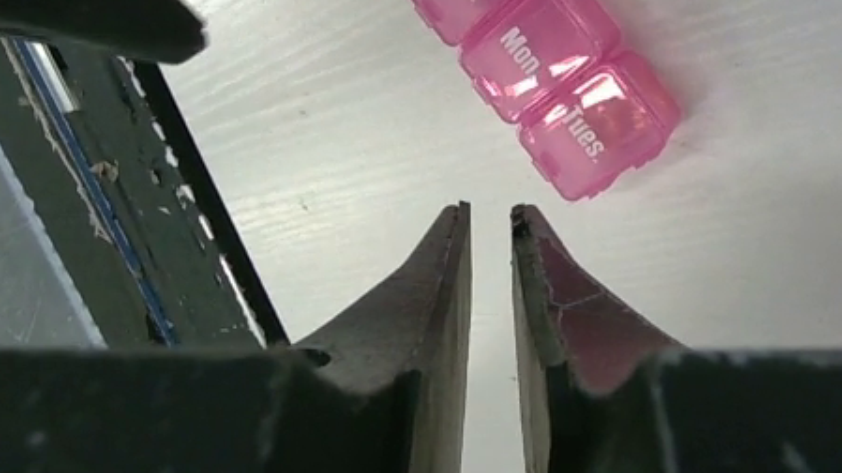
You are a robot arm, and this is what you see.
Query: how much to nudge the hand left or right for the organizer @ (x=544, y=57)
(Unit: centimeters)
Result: right: 1.4
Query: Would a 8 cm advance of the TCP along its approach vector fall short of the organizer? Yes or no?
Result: No
